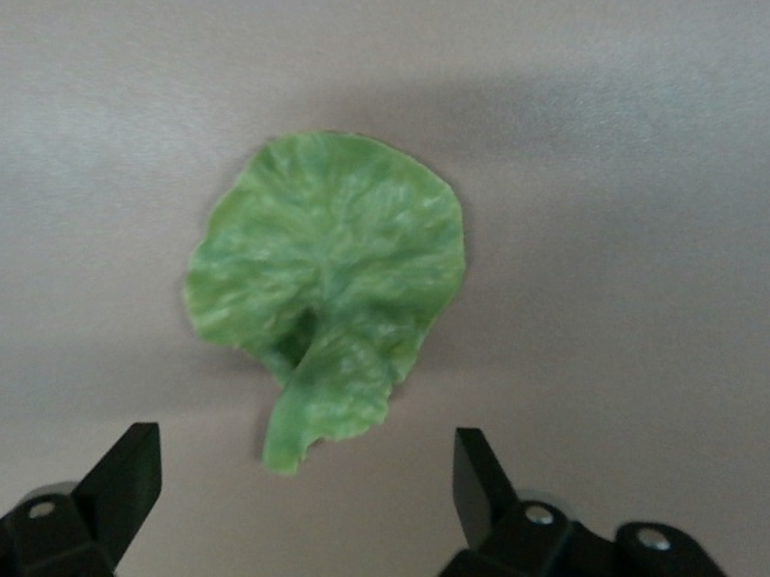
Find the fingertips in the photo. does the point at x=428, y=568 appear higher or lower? Lower
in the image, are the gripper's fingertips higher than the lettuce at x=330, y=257 No
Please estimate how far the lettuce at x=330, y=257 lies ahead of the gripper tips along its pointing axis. 63 mm
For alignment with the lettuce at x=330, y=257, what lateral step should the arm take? 6 mm right
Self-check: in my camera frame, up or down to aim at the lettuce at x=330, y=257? Up
